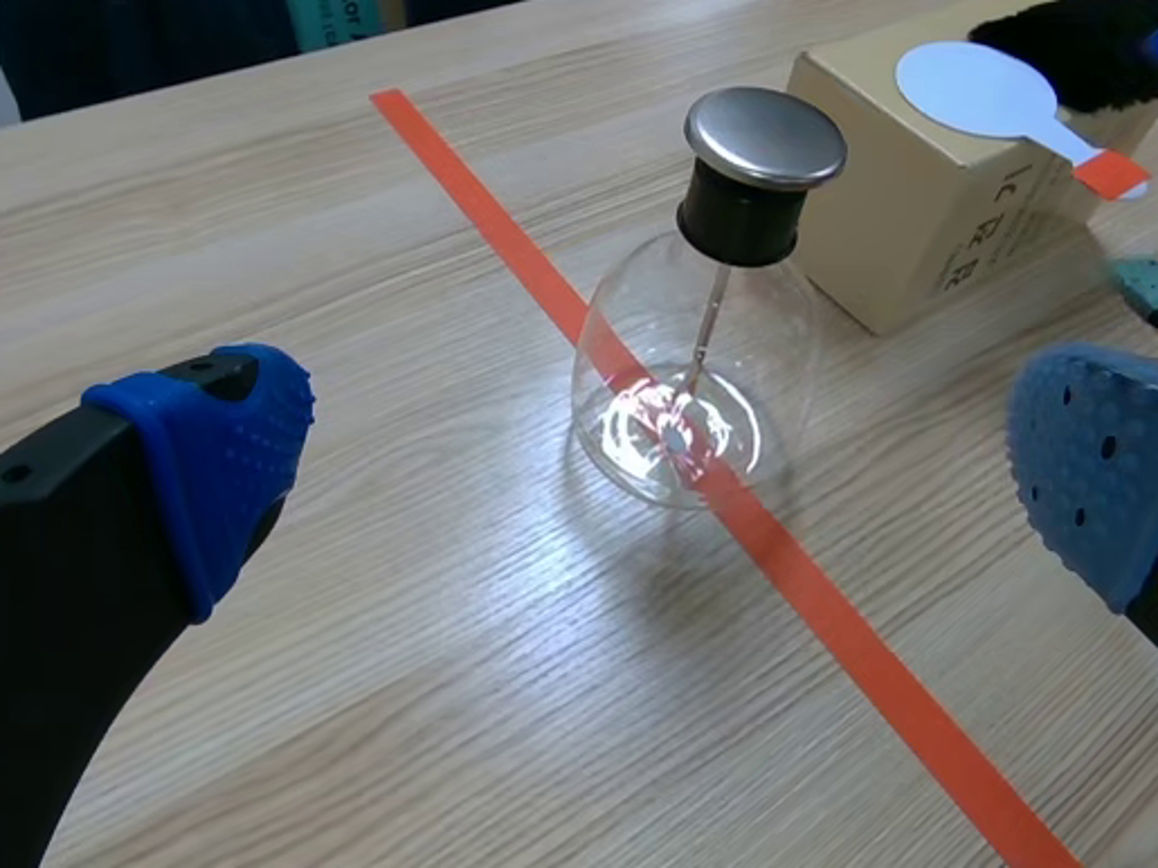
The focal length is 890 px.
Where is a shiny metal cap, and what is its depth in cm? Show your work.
Location: (756, 136)
Endpoints: (688, 113), (842, 164)
Size in the image = sqrt((842 - 688)^2 + (164 - 113)^2) = 162 px
Real size ≈ 4.8 cm
Distance from the camera = focal length * real size / size in the image = 890 * 4.8 / 162 = 26.4 cm
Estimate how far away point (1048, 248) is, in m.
0.480
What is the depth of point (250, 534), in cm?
10.1
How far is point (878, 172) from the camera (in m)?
0.383
